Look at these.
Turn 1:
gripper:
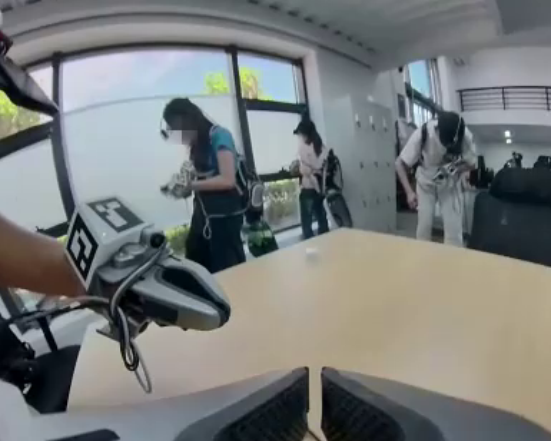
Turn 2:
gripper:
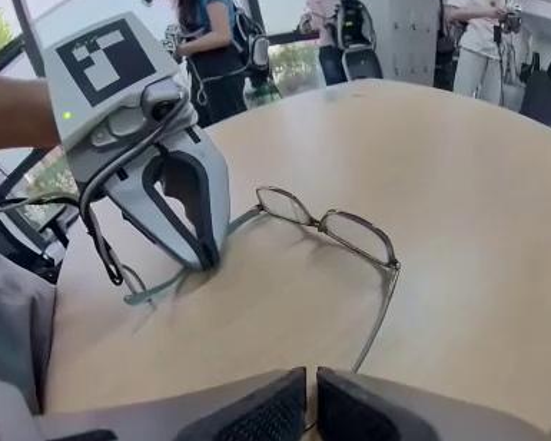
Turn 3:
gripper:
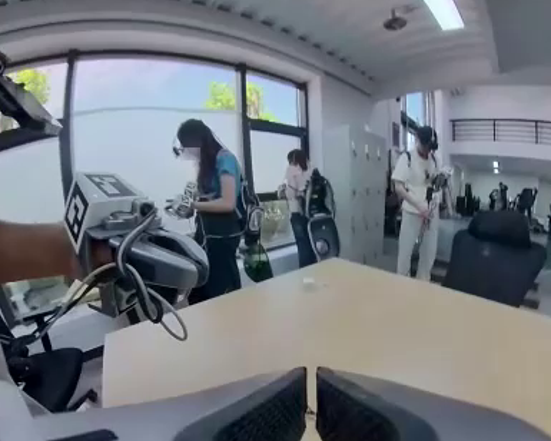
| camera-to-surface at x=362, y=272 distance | 2.7ft |
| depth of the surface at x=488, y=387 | 0.7ft |
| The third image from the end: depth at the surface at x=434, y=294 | 1.1ft |
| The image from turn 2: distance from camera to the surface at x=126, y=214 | 0.5ft |
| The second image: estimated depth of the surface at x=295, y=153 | 1.1ft |
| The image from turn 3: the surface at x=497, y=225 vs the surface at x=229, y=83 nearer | the surface at x=497, y=225 |
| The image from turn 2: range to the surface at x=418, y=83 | 6.5ft |
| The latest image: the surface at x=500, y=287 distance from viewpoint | 2.2ft |
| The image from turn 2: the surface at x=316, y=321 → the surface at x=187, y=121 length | 0.6ft |
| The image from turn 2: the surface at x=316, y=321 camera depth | 0.4ft |
